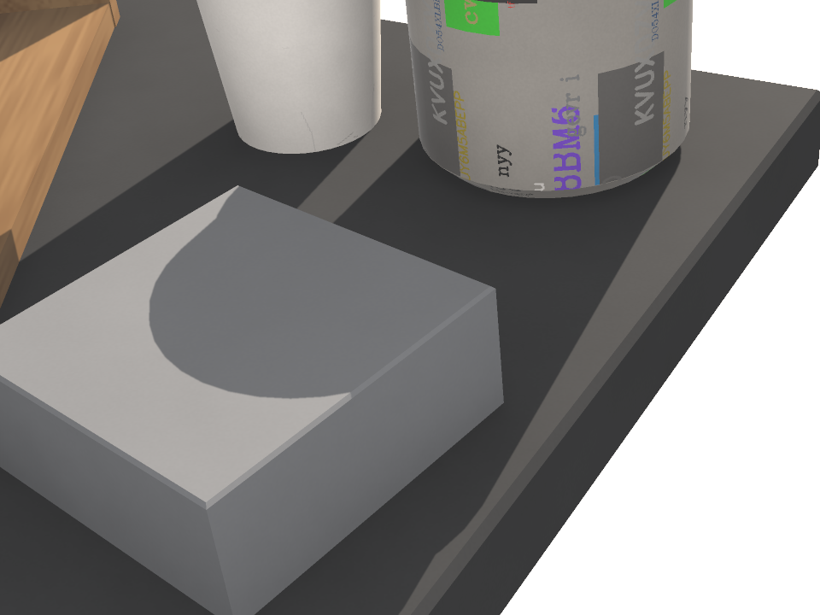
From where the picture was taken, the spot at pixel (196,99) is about 455 millimeters away.
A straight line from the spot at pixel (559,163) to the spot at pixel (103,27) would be 215 millimeters long.
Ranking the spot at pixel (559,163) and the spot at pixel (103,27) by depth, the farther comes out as the spot at pixel (103,27).
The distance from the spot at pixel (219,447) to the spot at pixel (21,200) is 167 millimeters.
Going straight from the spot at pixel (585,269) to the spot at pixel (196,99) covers 172 millimeters.
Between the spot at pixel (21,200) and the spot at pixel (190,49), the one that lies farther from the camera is the spot at pixel (190,49).
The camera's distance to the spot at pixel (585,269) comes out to 348 millimeters.
